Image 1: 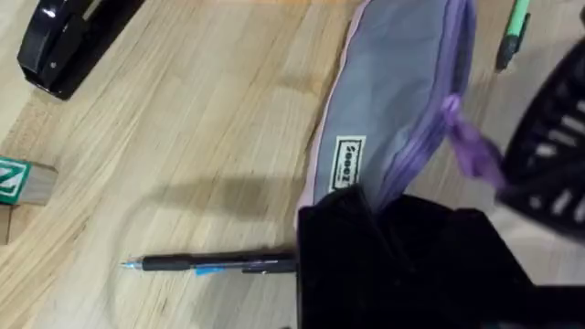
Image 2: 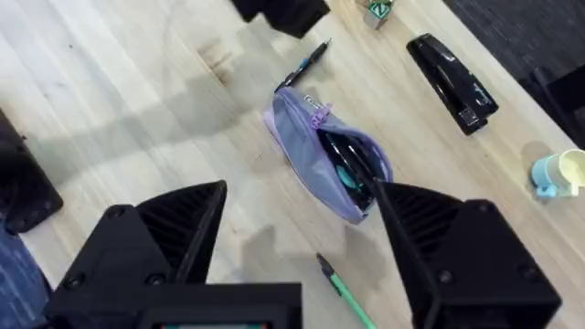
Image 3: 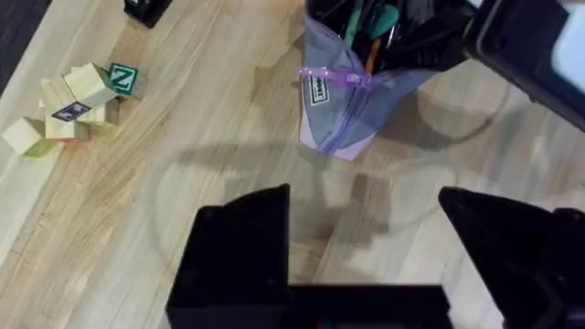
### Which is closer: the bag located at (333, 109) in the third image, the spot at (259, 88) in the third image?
bag located at (333, 109) in the third image

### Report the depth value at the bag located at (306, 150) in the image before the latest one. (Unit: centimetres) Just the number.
44

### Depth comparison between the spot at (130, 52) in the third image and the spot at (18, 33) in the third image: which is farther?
spot at (18, 33) in the third image

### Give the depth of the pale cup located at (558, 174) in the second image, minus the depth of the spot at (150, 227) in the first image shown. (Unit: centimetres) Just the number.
22

